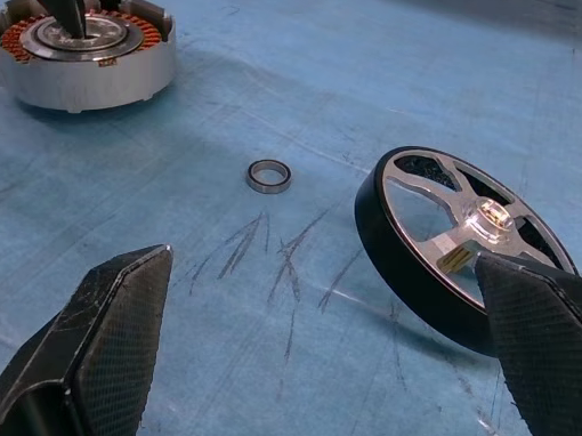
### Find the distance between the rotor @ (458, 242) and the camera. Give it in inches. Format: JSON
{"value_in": 5.9}

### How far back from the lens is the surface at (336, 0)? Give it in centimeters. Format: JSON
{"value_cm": 39.0}

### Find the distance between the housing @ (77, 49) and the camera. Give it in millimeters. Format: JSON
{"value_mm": 208}

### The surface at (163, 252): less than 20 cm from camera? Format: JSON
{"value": true}

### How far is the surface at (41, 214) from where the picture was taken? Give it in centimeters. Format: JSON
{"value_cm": 17.9}

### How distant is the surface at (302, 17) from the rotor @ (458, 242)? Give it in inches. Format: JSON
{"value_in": 10.4}

